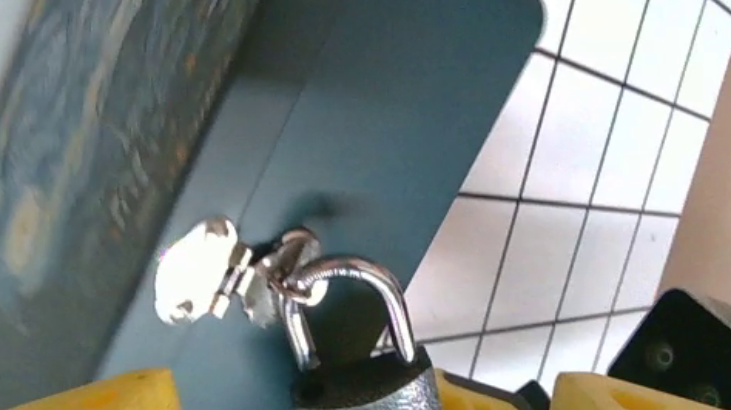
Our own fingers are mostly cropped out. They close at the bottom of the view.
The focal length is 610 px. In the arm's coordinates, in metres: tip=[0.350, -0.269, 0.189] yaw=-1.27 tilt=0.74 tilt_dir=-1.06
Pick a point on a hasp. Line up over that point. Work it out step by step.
Hasp: at (250, 268)
Going straight down, the gripper lands at: (218, 294)
Gap right in the picture: about 0.007 m
Gap up in the picture: about 0.005 m
Picture right, in the arm's axes = (cos(yaw), sin(yaw)) = (cos(-1.27), sin(-1.27)) = (0.296, -0.955)
Picture up, in the arm's axes = (-sin(yaw), cos(yaw)) = (0.955, 0.296)
Move = gap right * picture right + gap up * picture up = 0.007 * (0.296, -0.955) + 0.005 * (0.955, 0.296) = (0.007, -0.005) m
Goal = tip + move = (0.350, -0.269) + (0.007, -0.005) = (0.357, -0.274) m
Distance to move = sqrt(0.007^2 + (-0.005)^2) = 0.009 m
Already lined up (within 0.02 m)? 0.009 < 0.02, so yes
